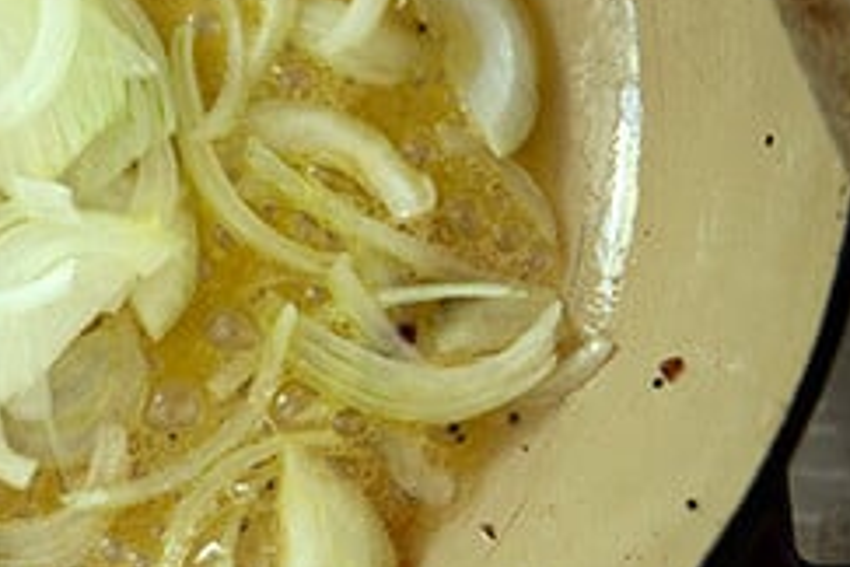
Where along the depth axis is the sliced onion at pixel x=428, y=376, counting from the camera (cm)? The sliced onion at pixel x=428, y=376 has a depth from the camera of 63.2 cm.
